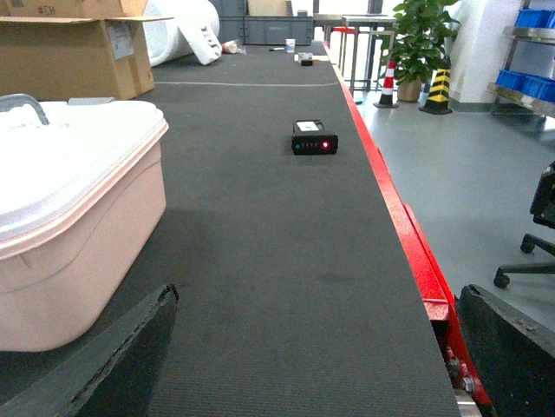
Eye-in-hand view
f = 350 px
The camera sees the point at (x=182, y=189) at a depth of 63.0 centimeters.
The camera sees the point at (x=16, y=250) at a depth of 23.7 centimeters.
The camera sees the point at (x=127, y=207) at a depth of 39.9 centimeters.
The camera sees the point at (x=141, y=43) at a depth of 125.8 centimeters.
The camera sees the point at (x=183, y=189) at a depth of 63.0 centimeters.
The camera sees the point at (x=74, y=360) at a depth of 7.3 centimeters.
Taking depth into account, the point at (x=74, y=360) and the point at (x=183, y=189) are 57.9 centimeters apart.
